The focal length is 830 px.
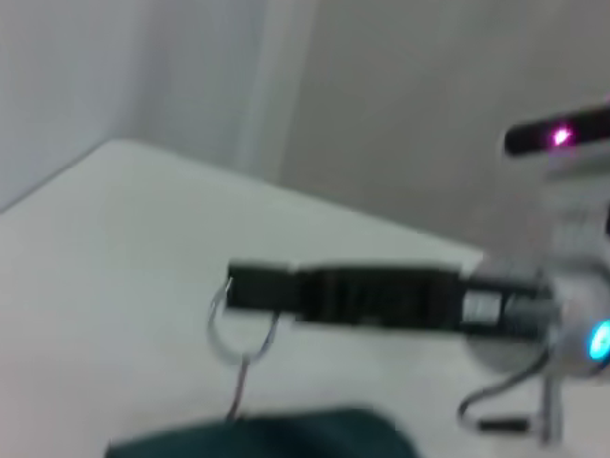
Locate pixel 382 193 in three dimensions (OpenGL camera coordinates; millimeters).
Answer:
(145, 67, -1576)

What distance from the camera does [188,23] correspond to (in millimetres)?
900

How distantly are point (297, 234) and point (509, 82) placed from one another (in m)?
0.806

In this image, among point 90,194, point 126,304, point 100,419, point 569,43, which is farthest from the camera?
point 569,43

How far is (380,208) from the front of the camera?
1590 millimetres

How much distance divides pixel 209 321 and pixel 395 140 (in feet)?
3.187

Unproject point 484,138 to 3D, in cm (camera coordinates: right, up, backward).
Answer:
(31.5, 15.9, -149.3)

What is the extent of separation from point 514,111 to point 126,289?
1009 millimetres

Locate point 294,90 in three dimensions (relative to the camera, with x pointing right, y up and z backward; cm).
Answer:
(-1.9, 24.9, -150.6)

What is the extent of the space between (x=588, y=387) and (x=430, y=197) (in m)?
0.920

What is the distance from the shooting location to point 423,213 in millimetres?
1579

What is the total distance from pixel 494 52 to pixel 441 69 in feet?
0.293

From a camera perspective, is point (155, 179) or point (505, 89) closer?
point (155, 179)

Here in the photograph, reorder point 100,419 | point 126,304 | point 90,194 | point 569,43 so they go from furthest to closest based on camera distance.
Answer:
point 569,43 > point 90,194 > point 126,304 > point 100,419

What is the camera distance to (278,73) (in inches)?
53.12

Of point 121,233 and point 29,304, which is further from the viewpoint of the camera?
point 121,233

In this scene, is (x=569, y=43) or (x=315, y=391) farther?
(x=569, y=43)

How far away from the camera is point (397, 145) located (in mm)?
1524

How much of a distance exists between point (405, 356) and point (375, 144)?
3.054 feet

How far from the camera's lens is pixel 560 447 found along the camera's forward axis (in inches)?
23.06

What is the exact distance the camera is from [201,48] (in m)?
0.971

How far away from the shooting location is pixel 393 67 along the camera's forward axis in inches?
57.55

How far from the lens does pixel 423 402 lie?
593 millimetres
